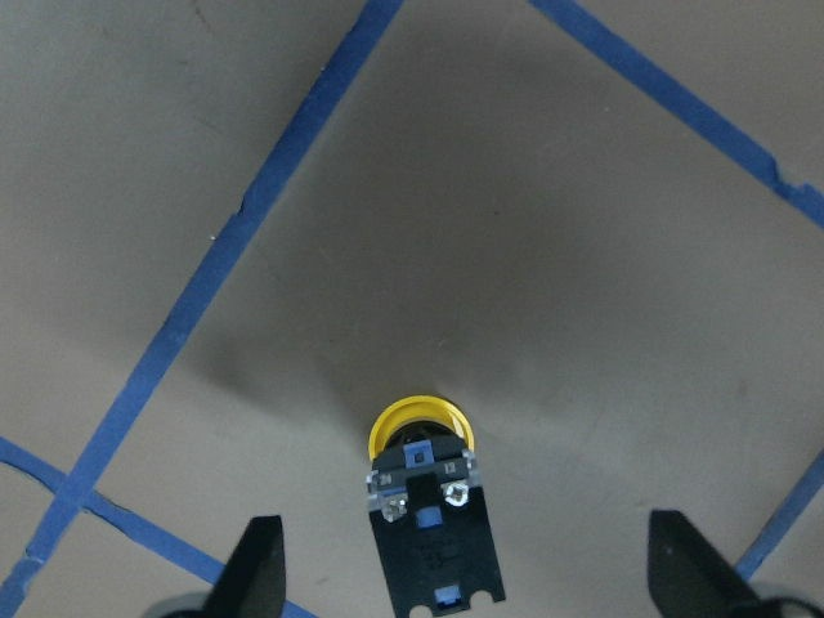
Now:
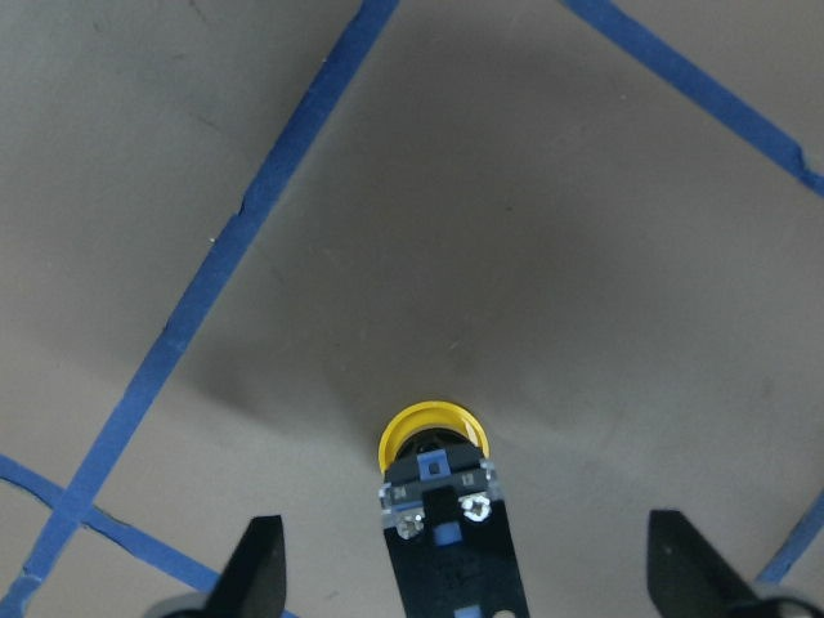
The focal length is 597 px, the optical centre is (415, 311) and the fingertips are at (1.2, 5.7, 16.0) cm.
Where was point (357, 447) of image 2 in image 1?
[348, 437]
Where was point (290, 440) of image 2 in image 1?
[284, 431]
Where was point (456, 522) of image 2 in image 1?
[438, 507]
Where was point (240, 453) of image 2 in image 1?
[236, 443]
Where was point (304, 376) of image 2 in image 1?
[299, 369]
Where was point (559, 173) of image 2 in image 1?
[546, 180]
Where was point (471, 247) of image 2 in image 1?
[461, 250]
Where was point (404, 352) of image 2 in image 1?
[395, 348]
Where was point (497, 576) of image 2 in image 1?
[475, 557]
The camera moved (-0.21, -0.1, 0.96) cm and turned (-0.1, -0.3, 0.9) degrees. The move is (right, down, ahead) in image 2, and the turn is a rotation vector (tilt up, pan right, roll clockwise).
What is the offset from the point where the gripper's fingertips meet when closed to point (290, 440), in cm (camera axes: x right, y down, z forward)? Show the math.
Same point in image 1: (284, 431)
Lens distortion: small
With the camera's turn undone = (284, 431) rotated by (0.1, 0.3, -0.9) degrees = (289, 432)
Parallax in y = 432 - 440 = -8 px, too small to triangulate
Estimated depth ~ 21.2 cm
Right of the camera = (x - centre x) * depth / focal length = (290 - 415) * 21.2 / 597 = -4.4 cm
Down from the camera = (y - centre y) * depth / focal length = (440 - 311) * 21.2 / 597 = 4.6 cm
From the fingertips = (right, down, depth) - fingertips = (-4.4, 4.6, 21.2) - (1.2, 5.7, 16.0) = (-5.6, -1.1, 5.2) cm
Between the fingers? no
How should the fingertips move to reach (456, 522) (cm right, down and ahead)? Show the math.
Same point in image 1: (438, 507)
Lens distortion: small
With the camera's turn undone = (438, 507) rotated by (0.1, 0.3, -0.9) degrees = (444, 505)
Parallax in y = 505 - 522 = -17 px
Pixels from centre = 505 - 311 = 194 px
Depth = (focal length * move down - pixels from centre * move ahead) / parallax = (597 * (-0.1) - 194 * 0.96) / (-17) = (-59.7 - 186.24) / (-17) = -245.94 / (-17) = 14.5 cm
Right of the camera = (x - centre x) * depth / focal length = (456 - 415) * 14.5 / 597 = 1.0 cm
Down from the camera = (y - centre y) * depth / focal length = (522 - 311) * 14.5 / 597 = 5.1 cm
From the fingertips = (right, down, depth) - fingertips = (1.0, 5.1, 14.5) - (1.2, 5.7, 16.0) = (-0.2, -0.6, -1.5) cm
Between the fingers? yes
